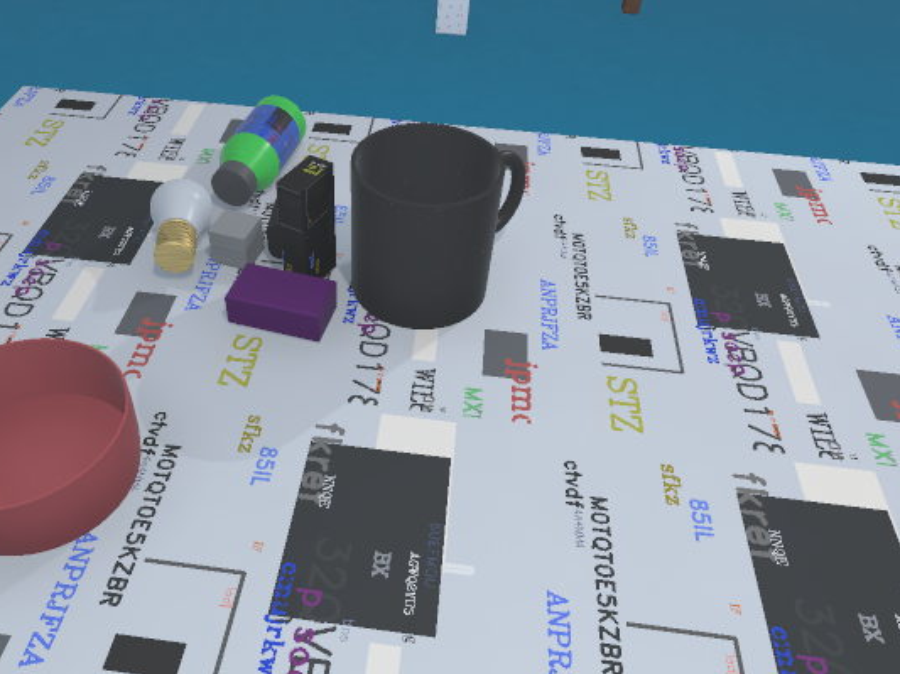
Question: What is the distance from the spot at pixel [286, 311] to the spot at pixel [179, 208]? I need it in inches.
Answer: 4.5

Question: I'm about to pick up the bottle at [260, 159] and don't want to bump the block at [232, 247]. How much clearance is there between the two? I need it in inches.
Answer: 1.2

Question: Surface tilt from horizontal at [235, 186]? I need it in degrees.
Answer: 89

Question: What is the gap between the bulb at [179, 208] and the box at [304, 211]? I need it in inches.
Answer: 2.3

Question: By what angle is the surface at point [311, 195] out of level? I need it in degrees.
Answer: 89

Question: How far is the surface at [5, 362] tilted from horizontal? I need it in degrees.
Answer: 89

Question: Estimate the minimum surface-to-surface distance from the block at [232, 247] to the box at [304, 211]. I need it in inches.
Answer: 1.2

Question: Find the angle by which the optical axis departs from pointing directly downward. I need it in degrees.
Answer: 46

